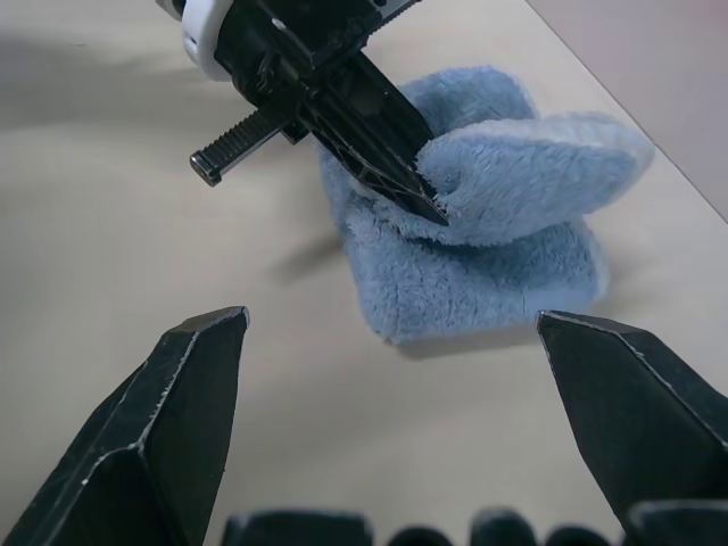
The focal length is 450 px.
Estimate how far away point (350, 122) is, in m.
0.159
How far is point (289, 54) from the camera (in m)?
0.149
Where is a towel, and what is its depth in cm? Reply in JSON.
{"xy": [516, 176], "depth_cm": 14.9}
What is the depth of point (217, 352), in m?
0.082
